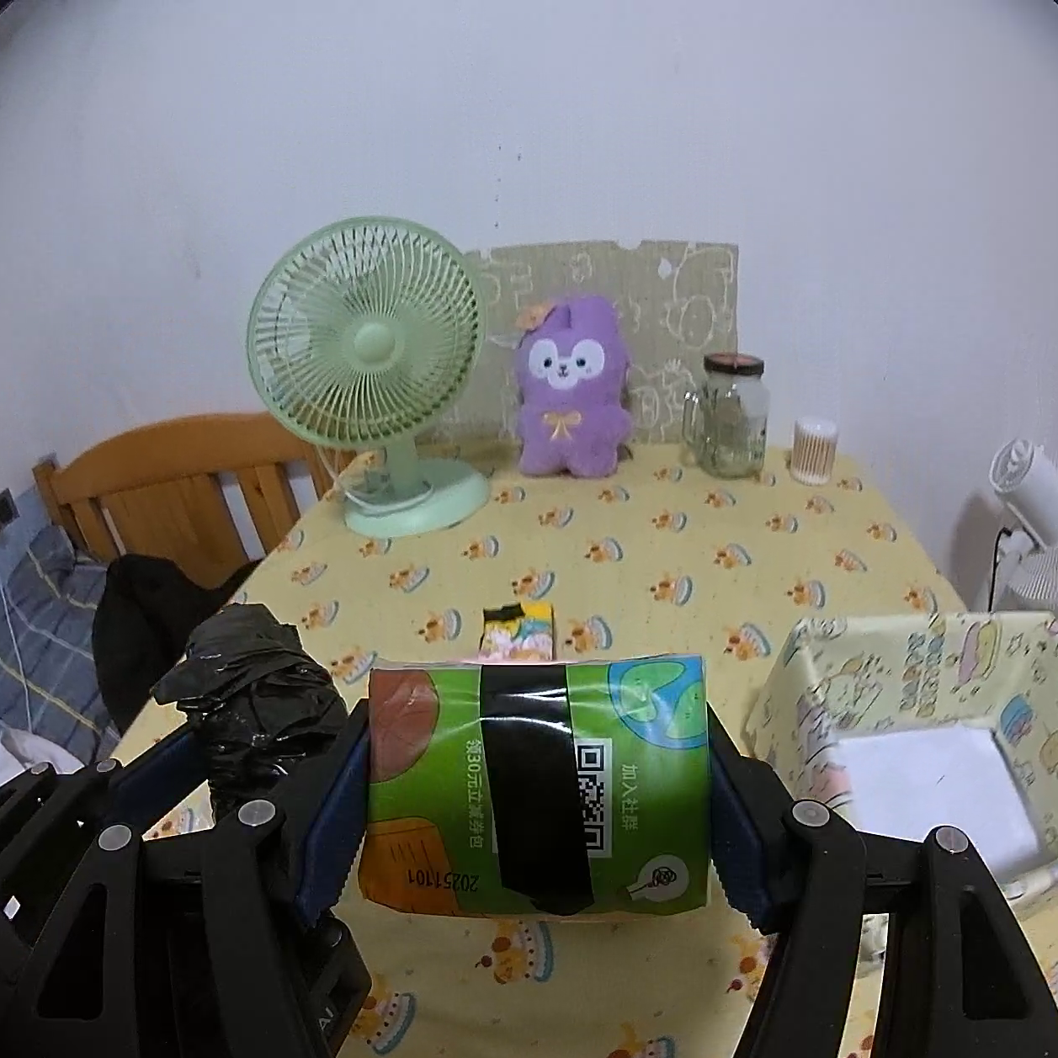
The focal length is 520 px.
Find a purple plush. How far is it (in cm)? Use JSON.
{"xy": [572, 363], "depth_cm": 56.6}
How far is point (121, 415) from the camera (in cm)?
74.8
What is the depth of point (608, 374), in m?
0.57
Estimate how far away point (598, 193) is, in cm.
50.8
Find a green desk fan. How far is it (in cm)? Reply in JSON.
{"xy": [367, 332], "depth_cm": 37.7}
